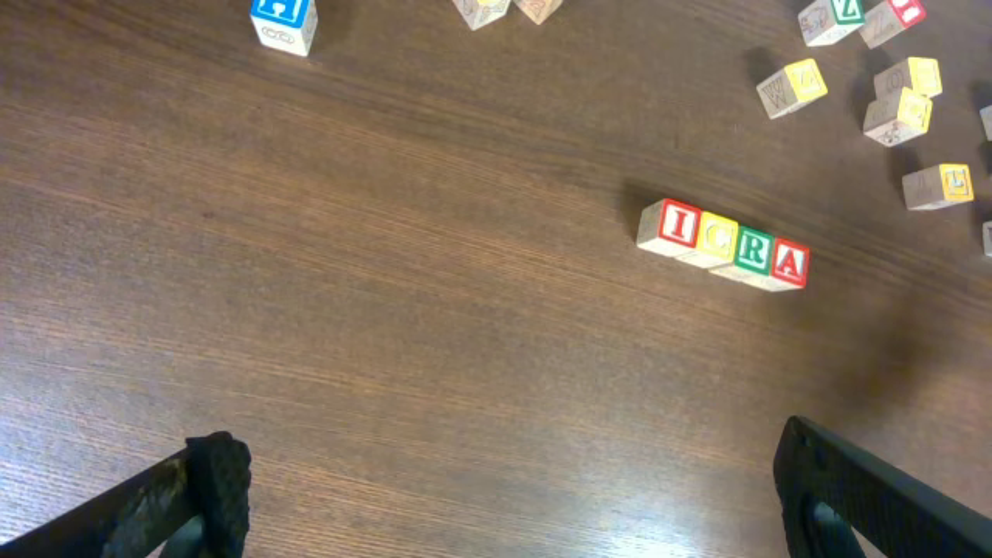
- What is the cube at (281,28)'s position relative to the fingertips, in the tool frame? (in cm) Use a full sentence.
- For the tool tip to get to the cube at (281,28), move it 13.2 cm to the left, 7.6 cm up and 27.1 cm forward.
